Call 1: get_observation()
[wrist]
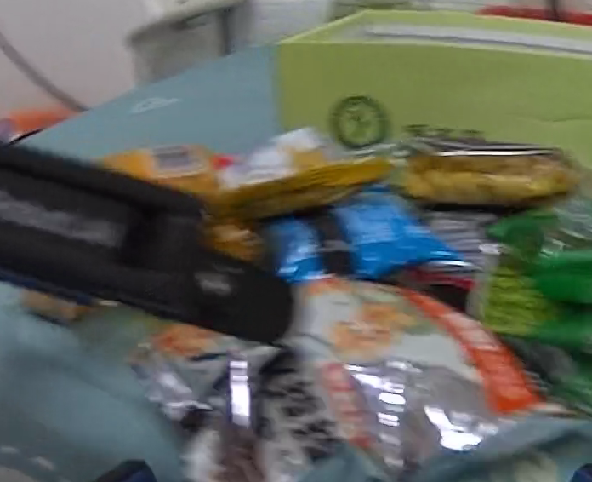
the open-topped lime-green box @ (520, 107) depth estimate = 32.2 centimeters.
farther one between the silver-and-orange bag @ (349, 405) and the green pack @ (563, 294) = The green pack.
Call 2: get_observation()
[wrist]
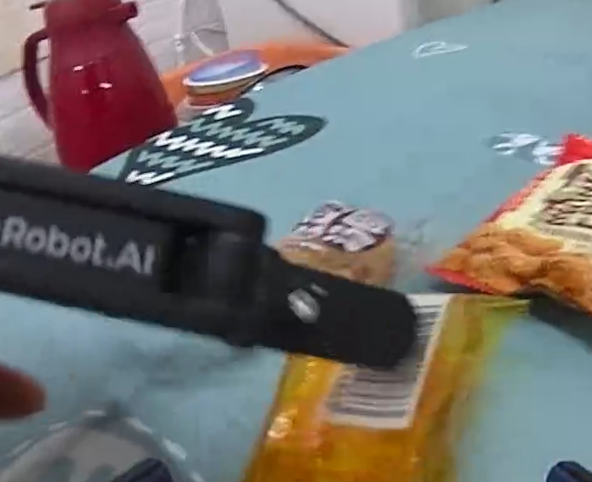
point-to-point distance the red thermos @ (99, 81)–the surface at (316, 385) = 51.1 centimeters.
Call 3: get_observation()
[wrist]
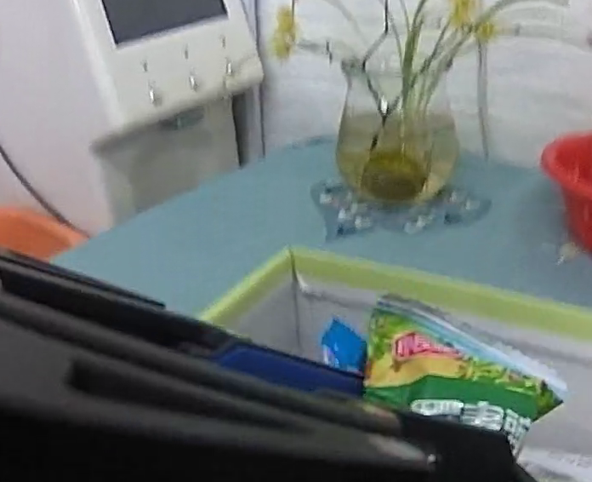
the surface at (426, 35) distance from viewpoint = 51.0 centimeters.
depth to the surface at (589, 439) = 23.3 centimeters.
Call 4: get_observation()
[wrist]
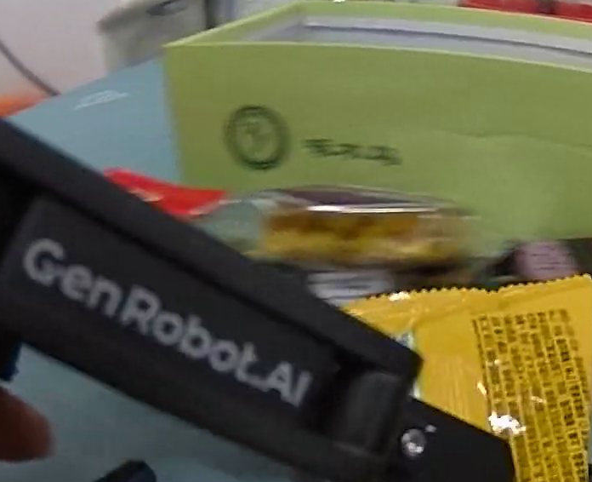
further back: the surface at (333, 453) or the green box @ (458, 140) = The green box @ (458, 140).
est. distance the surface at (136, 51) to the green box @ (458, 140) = 68.7 centimeters.
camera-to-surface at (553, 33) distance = 37.0 centimeters.
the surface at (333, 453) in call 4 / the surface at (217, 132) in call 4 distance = 27.4 centimeters.
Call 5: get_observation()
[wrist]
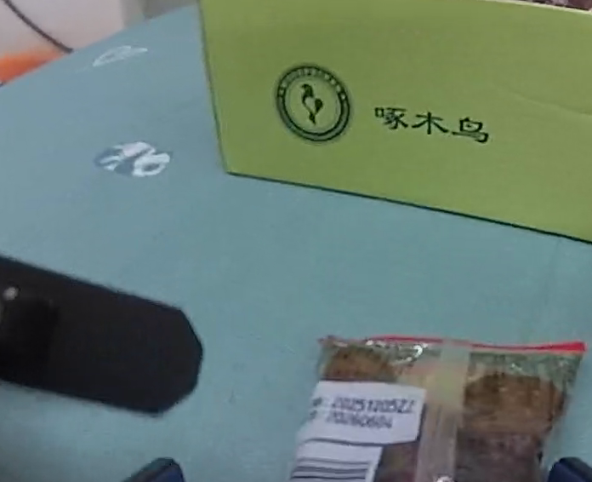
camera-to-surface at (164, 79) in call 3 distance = 65.8 centimeters.
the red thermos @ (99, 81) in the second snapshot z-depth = 58.6 centimeters.
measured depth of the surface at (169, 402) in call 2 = 21.9 centimeters.
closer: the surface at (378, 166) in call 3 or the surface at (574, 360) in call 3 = The surface at (574, 360) in call 3.
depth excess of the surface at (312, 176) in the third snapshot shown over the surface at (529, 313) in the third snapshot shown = 39.9 centimeters.
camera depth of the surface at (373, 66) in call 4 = 27.7 centimeters.
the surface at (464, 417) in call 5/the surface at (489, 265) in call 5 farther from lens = The surface at (489, 265) in call 5.
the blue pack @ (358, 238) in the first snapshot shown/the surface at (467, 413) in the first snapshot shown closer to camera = The surface at (467, 413) in the first snapshot shown.
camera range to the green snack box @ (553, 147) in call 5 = 21.7 centimeters.
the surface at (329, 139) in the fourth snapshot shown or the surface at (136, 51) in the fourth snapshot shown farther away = The surface at (136, 51) in the fourth snapshot shown.
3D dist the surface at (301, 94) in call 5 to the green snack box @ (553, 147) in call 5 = 10.3 centimeters.
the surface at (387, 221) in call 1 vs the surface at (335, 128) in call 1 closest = The surface at (387, 221) in call 1.
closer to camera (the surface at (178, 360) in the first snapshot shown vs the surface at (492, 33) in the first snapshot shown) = The surface at (178, 360) in the first snapshot shown.
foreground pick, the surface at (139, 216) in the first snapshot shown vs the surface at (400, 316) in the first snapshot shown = The surface at (139, 216) in the first snapshot shown.
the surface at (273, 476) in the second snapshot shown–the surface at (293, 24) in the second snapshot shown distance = 86.3 centimeters.
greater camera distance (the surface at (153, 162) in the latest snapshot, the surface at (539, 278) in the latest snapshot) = The surface at (153, 162) in the latest snapshot.
